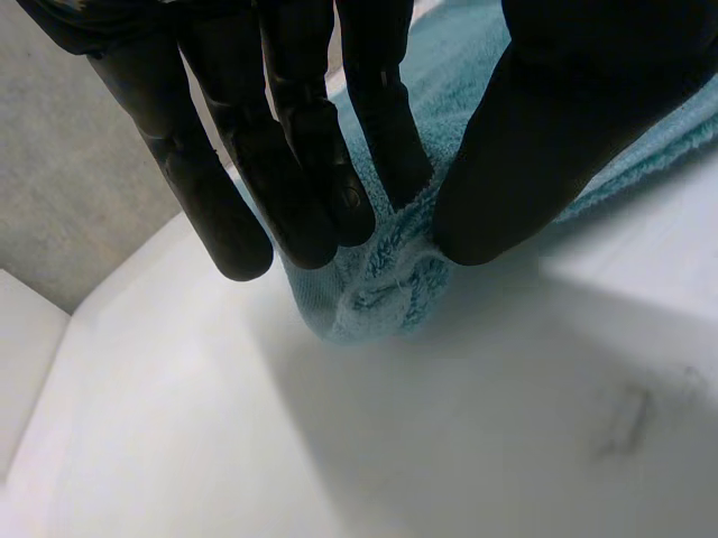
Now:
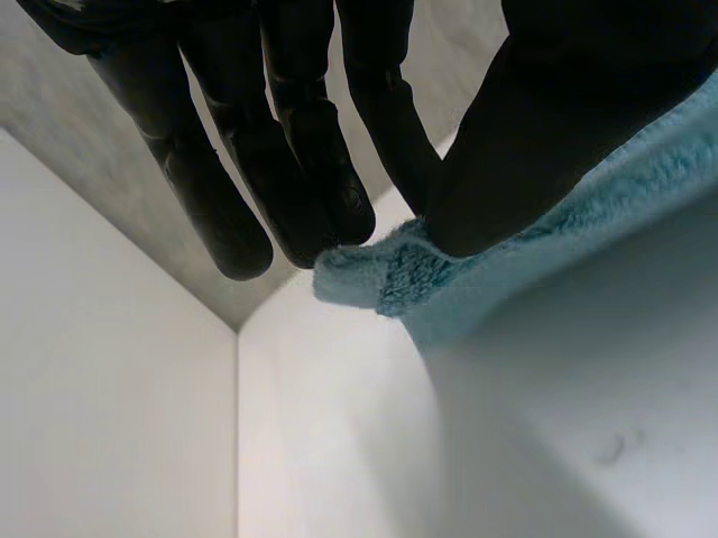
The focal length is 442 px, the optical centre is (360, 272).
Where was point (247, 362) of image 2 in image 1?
[67, 349]
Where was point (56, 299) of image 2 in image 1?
out of view
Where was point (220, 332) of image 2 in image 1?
[37, 312]
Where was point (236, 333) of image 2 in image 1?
[69, 315]
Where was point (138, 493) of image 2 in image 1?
out of view
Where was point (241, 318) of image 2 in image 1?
[81, 298]
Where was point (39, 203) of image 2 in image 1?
out of view
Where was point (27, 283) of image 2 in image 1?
out of view
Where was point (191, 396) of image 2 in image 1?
out of view
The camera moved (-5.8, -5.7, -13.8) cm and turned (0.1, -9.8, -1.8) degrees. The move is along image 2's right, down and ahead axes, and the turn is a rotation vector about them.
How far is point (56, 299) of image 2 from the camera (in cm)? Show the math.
Match in image 1: out of view, so can't triangulate
Depth ≈ 42.0 cm
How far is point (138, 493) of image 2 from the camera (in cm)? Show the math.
Match in image 1: out of view, so can't triangulate
Depth ≈ 33.5 cm
